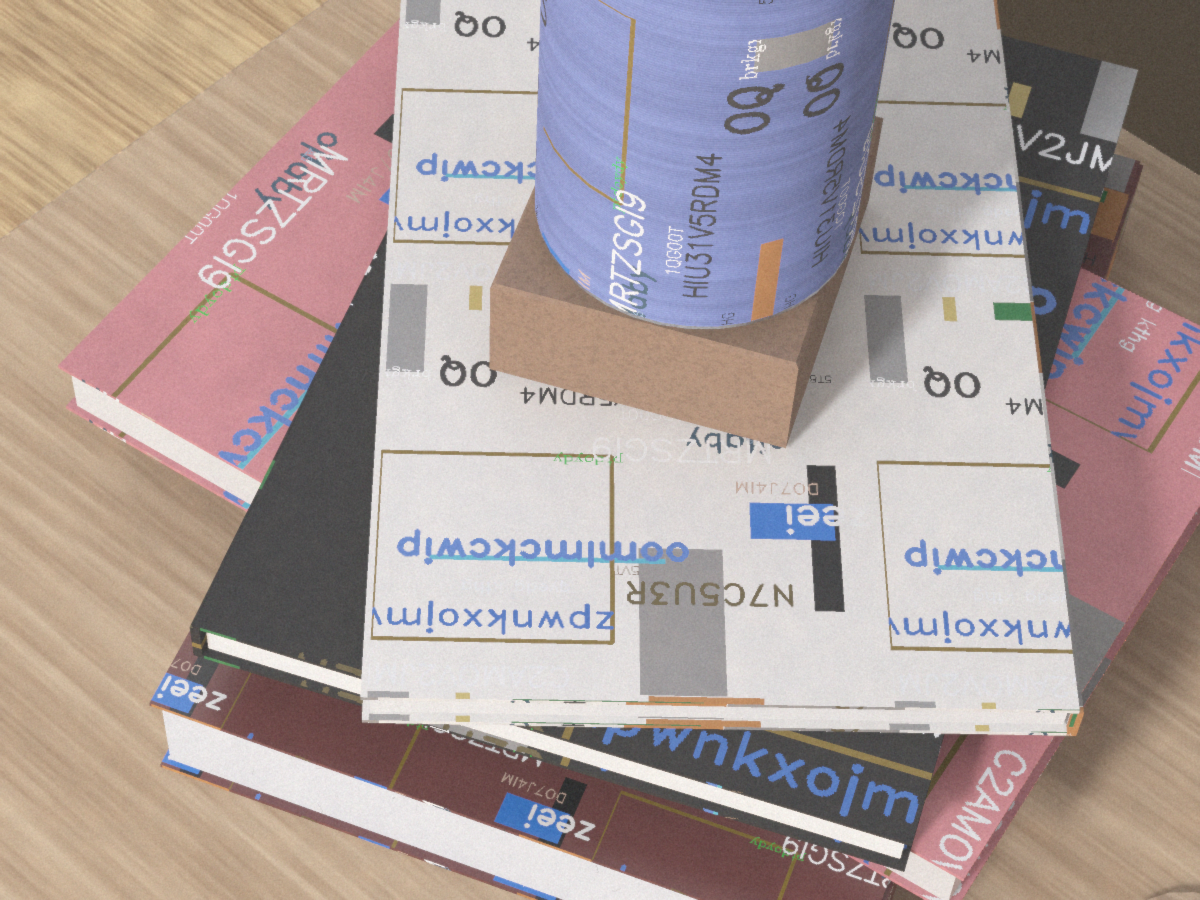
Does point (594, 602) lie beyond 9 inches of the camera?
a) No b) Yes
-> b
What is the depth value of point (1077, 100)?
a) 15 inches b) 25 inches
-> b
Point (464, 103) is how far from the camera?
a) 44 inches b) 78 inches c) 25 inches d) 138 inches
-> c
Of the two, point (248, 283) and point (792, 702), which one is farther back?
a) point (248, 283) b) point (792, 702)
-> a
quick q: point (887, 668) under 10 inches from the cam?
a) Yes b) No
-> b
How far apart are point (464, 103) and point (594, 602) in real space, point to point?
a) 9 inches b) 2 inches c) 3 inches d) 5 inches
-> d
